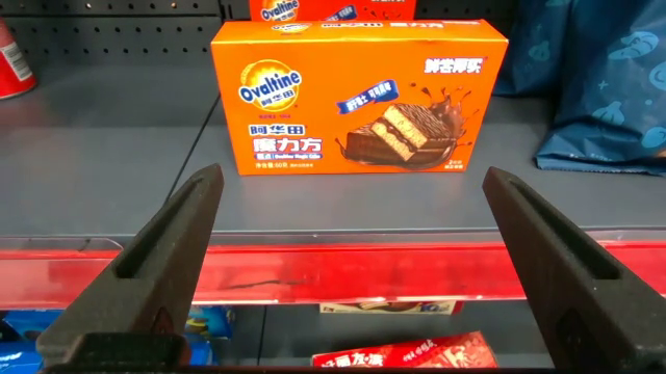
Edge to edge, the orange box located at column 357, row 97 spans 0.11 m.
